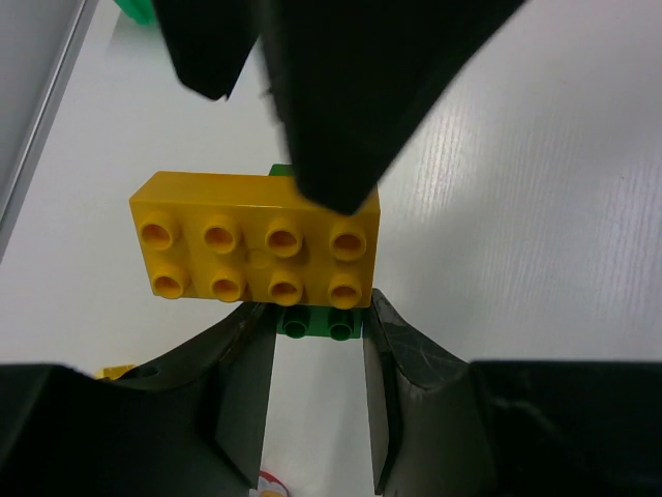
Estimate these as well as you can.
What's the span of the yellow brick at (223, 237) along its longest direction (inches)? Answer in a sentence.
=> The physical length of the yellow brick at (223, 237) comes to roughly 2.4 inches.
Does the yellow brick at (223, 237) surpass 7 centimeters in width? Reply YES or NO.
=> NO
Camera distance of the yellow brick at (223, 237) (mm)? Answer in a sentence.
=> The distance between the lens and the yellow brick at (223, 237) is 103 millimeters.
